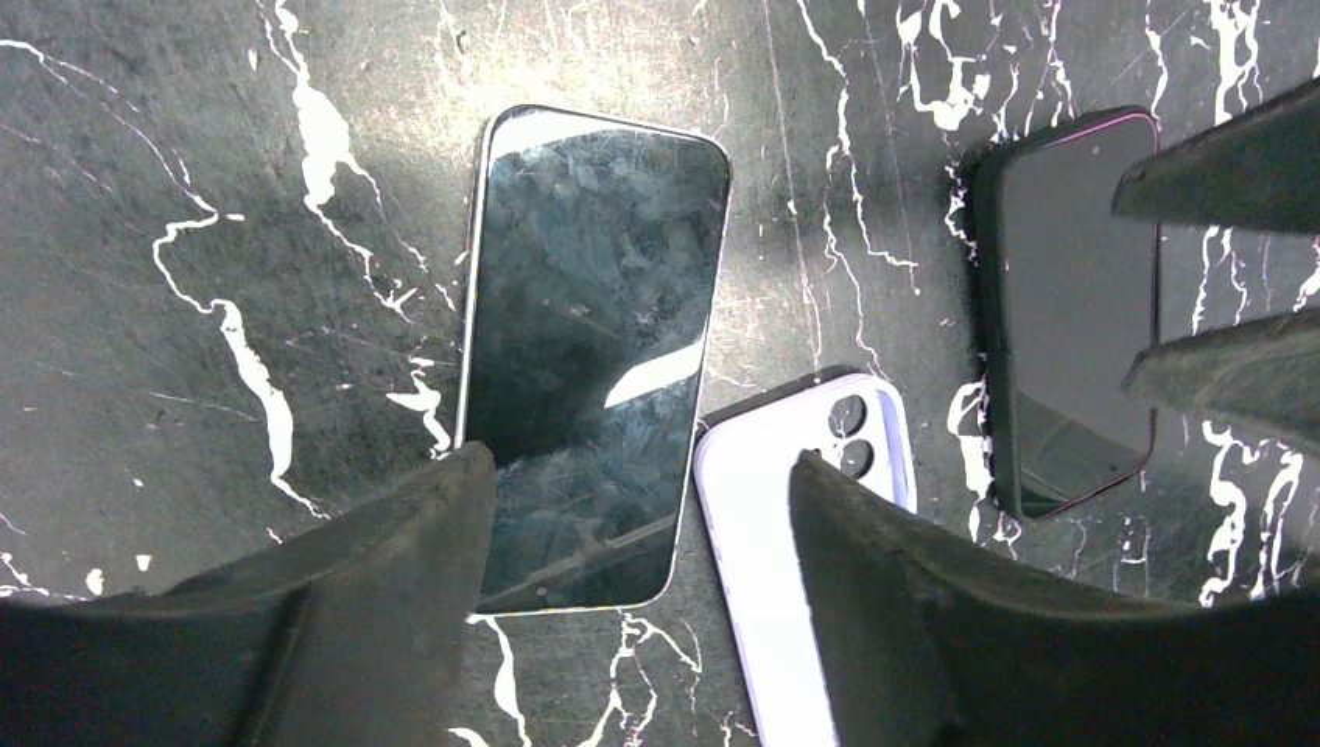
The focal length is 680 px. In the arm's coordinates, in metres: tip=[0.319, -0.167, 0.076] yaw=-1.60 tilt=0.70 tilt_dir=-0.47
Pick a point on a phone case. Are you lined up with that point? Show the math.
Phone case: at (749, 450)
Spot straight below the gripper: (574, 393)
Offset right in the image ≈ 0.060 m
Offset up in the image ≈ -0.025 m
Image right, in the arm's axes = (cos(yaw), sin(yaw)) = (cos(-1.60), sin(-1.60)) = (-0.029, -1.000)
Image up, in the arm's axes = (-sin(yaw), cos(yaw)) = (1.000, -0.029)
Move = offset right × image right + offset up × image up = 0.060 × (-0.029, -1.000) + (-0.025) × (1.000, -0.029) = (-0.027, -0.059) m
Target = tip + move = (0.319, -0.167) + (-0.027, -0.059) = (0.292, -0.226) m
Distance to move = √((-0.027)² + (-0.059)²) = 0.065 m
Lined up (within 0.02 m)? 0.065 ≥ 0.02, so no
